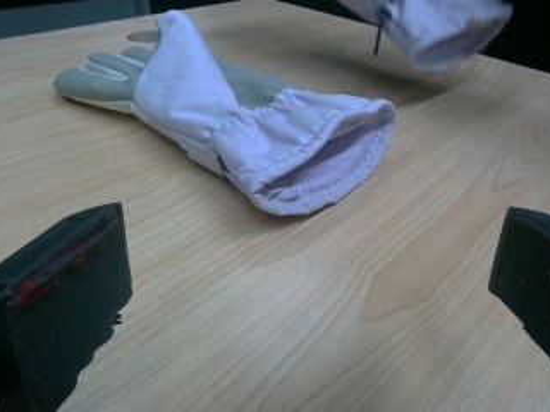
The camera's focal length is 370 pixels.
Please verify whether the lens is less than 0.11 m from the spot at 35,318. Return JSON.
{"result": true}

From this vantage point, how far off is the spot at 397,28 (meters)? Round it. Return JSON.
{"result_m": 0.27}

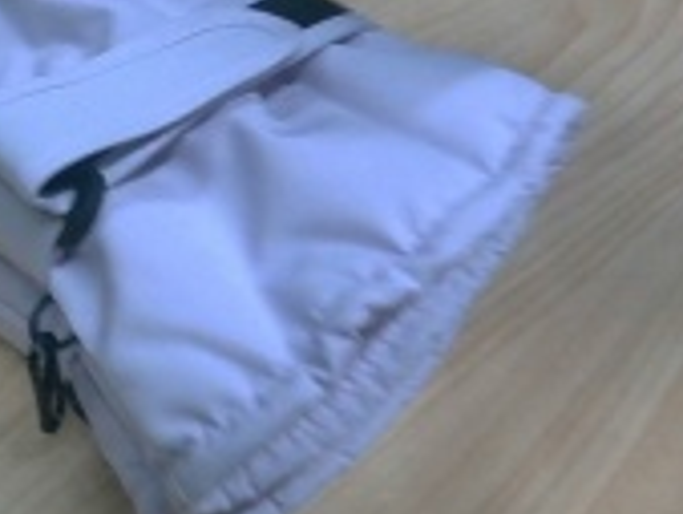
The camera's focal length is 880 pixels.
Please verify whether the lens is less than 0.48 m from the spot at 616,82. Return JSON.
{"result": true}

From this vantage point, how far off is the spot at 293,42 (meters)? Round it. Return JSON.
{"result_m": 0.18}

